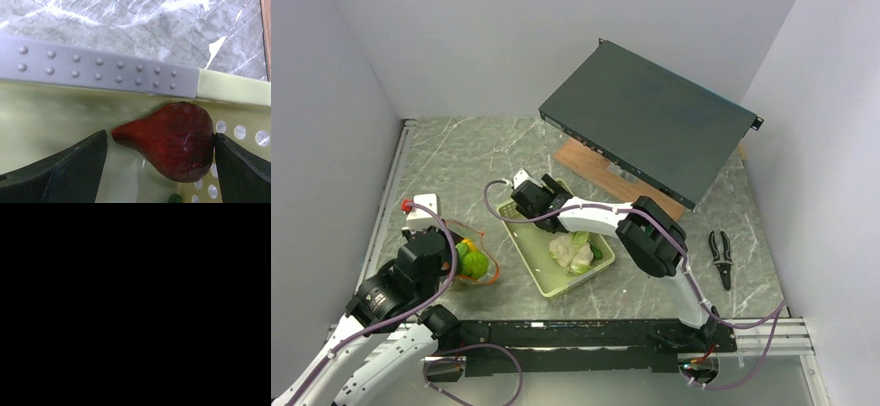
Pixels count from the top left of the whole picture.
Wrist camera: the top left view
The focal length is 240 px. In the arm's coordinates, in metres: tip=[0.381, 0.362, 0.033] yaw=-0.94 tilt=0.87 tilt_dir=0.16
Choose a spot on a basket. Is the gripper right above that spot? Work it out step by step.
Basket: at (259, 94)
Where the gripper would land: (158, 137)
Error right in the image ≈ 0.020 m
Error up in the image ≈ 0.030 m
Image right, in the arm's axes = (cos(yaw), sin(yaw)) = (cos(-0.94), sin(-0.94)) = (0.590, -0.808)
Image up, in the arm's axes = (-sin(yaw), cos(yaw)) = (0.808, 0.590)
Move = error right · image right + error up · image up = 0.020 · (0.590, -0.808) + 0.030 · (0.808, 0.590) = (0.036, 0.002) m
Target = tip + move = (0.381, 0.362) + (0.036, 0.002) = (0.417, 0.364) m
Distance to move = √(0.036² + 0.002²) = 0.036 m
Lined up (within 0.02 m)? 0.036 ≥ 0.02, so no
